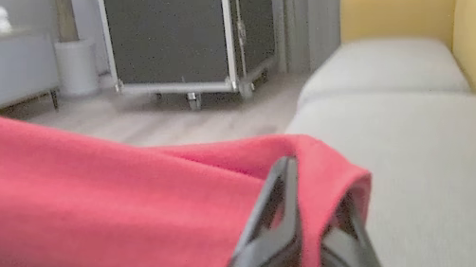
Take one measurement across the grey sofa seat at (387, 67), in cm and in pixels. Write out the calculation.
Real span ~ 55.7 cm
Opposite edges: (313, 74), (456, 62)
Span in pixels = sqrt((456 - 313)**2 + (74 - 62)**2) = 144 px
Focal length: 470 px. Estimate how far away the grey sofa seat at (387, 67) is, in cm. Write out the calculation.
Depth = focal length * real span / span in pixels = 470 * 55.7 / 144 = 181.8 cm
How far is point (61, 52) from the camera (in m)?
2.915
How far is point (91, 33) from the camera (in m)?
3.453
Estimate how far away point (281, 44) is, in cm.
347.5
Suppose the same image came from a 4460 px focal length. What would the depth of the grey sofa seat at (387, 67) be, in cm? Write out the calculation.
Depth = focal length * real span / span in pixels = 4460 * 55.7 / 144 = 1725.2 cm
